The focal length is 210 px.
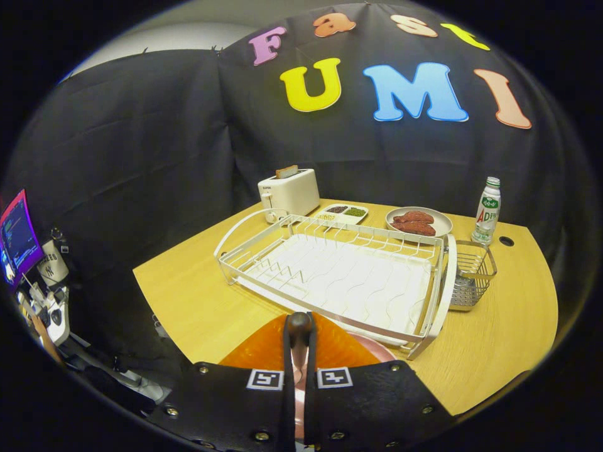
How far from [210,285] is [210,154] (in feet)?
2.822

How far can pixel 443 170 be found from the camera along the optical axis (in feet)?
1.851

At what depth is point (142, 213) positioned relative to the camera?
763mm

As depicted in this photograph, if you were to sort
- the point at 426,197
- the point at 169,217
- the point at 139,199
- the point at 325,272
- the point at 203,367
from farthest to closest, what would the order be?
1. the point at 169,217
2. the point at 139,199
3. the point at 426,197
4. the point at 325,272
5. the point at 203,367

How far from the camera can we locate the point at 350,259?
435mm

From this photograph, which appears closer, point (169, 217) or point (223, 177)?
point (169, 217)

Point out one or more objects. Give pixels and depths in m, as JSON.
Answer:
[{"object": "table", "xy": [187, 301], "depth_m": 0.361}, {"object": "basket", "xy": [471, 273], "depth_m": 0.274}, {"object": "orange plate", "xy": [268, 348], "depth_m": 0.087}, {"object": "dish rack", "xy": [345, 279], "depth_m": 0.375}]

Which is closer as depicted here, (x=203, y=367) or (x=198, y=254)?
(x=203, y=367)

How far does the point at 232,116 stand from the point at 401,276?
3.772 ft

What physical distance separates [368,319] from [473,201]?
24.26 inches

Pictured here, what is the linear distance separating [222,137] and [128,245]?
2.689ft

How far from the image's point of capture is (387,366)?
2.33 inches

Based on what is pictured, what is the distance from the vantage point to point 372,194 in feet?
2.548

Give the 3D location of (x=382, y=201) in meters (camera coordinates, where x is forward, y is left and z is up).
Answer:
(0.759, -0.315, 0.114)

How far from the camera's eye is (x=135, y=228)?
0.747 m

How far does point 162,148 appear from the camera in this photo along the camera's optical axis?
29.95 inches

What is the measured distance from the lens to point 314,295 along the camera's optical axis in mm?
347

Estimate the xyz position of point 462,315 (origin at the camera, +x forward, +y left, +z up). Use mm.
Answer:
(219, -257, -158)
